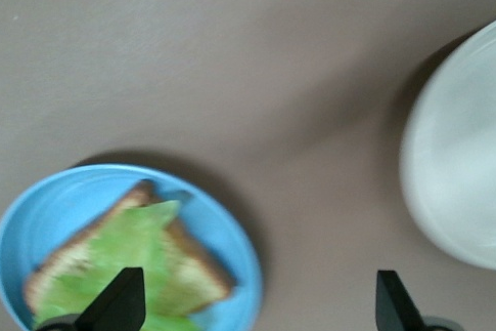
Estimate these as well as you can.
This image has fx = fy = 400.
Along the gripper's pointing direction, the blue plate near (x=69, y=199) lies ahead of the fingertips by 13.0 centimeters.
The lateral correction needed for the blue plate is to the left.
